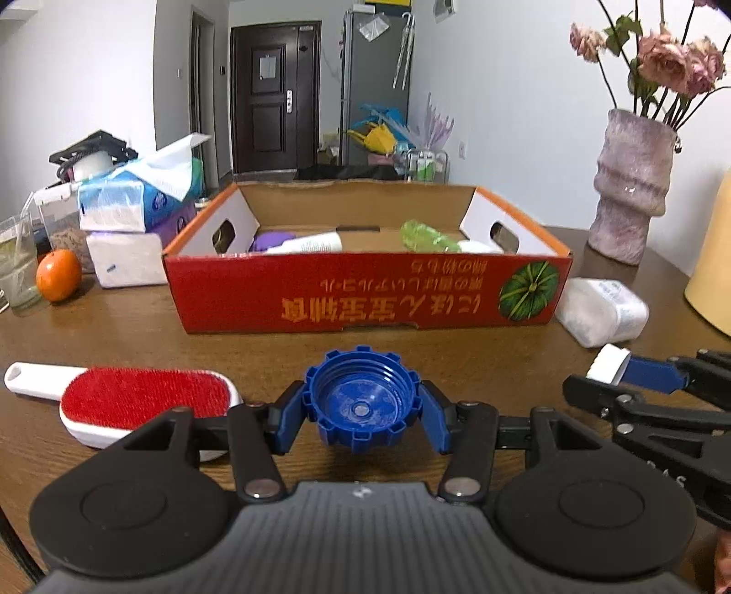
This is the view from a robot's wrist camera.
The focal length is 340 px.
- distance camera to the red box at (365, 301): 9.8in
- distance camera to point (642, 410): 4.2in
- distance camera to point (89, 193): 10.0in
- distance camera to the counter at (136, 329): 10.0in
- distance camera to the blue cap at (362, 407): 5.9in
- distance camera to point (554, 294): 10.4in
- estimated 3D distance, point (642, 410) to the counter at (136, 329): 14.0in
